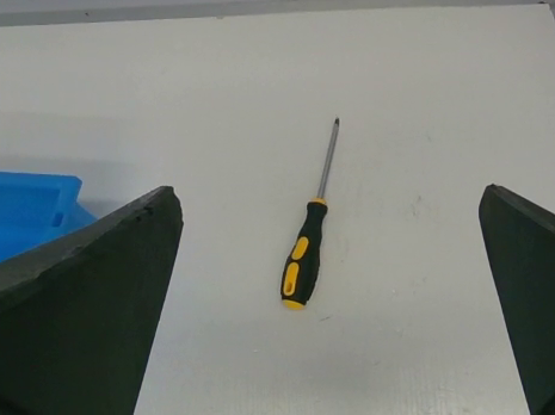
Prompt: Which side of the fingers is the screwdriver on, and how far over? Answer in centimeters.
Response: Left: 2.7 centimeters

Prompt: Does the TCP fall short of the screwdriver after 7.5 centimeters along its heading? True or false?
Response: True

